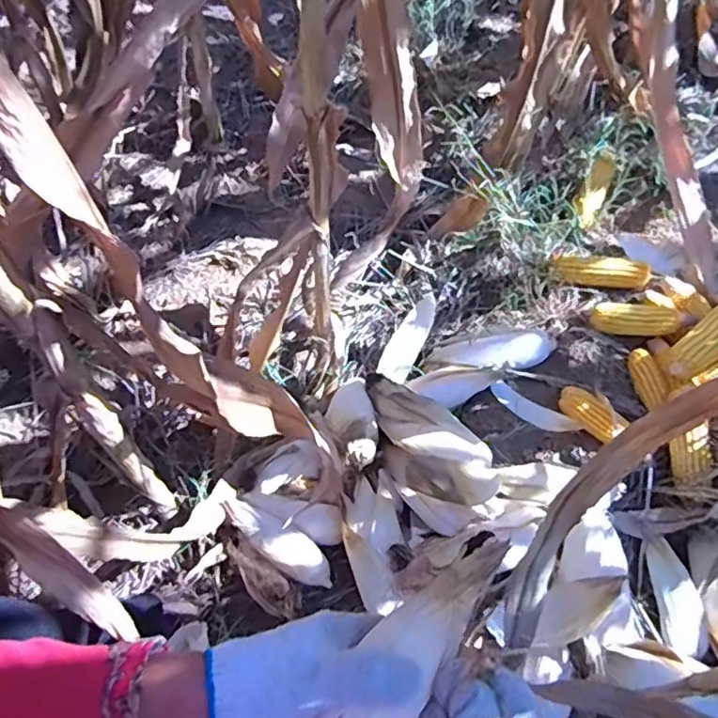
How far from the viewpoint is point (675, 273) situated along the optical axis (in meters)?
1.064

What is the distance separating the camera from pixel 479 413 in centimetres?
95.9

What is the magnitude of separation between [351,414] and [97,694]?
1.848ft

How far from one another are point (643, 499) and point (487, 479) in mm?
293

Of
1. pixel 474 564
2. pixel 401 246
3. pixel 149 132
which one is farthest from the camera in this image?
pixel 149 132

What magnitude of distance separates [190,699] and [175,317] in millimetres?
822

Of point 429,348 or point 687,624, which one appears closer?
point 687,624

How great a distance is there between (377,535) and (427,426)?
164mm

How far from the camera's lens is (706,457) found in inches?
34.36

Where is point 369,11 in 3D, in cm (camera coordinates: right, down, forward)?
(1.2, -39.6, 68.1)

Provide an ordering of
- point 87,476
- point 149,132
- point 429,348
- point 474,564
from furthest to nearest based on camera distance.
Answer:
point 149,132 > point 429,348 > point 87,476 > point 474,564

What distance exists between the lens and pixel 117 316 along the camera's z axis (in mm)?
1073

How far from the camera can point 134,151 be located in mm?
1297

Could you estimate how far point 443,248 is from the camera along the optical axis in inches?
46.30

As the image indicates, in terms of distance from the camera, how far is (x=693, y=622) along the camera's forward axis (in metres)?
0.778

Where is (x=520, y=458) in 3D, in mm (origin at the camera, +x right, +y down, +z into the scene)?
(240, 148, 889)

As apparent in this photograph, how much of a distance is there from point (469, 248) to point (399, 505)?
543 millimetres

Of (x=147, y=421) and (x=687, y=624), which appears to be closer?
(x=687, y=624)

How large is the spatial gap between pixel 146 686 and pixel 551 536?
0.383 metres

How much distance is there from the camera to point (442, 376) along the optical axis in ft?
3.179

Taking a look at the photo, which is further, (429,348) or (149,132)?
(149,132)

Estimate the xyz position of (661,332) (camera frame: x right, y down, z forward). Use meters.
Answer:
(0.494, -0.044, 0.976)

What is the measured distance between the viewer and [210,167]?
4.022 feet
